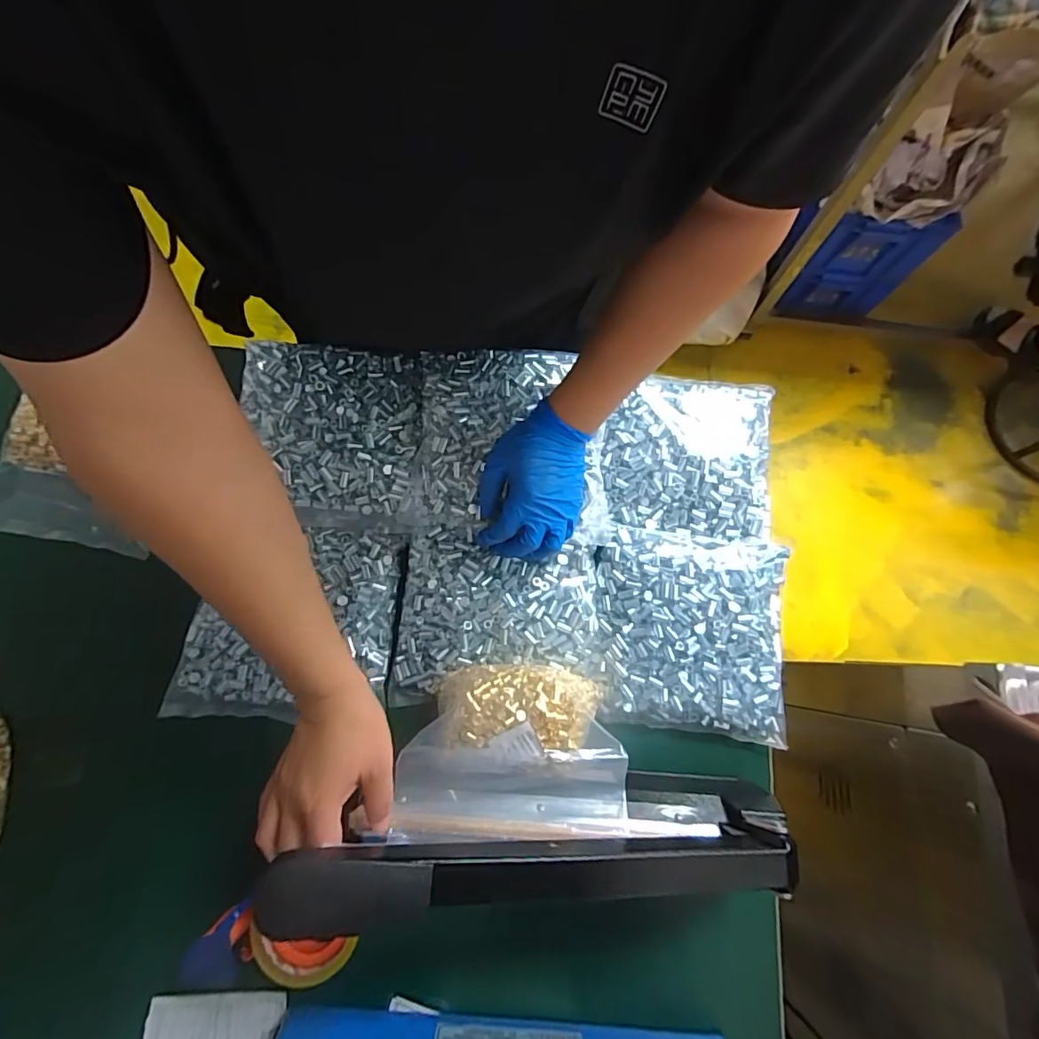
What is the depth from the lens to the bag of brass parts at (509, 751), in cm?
47.8
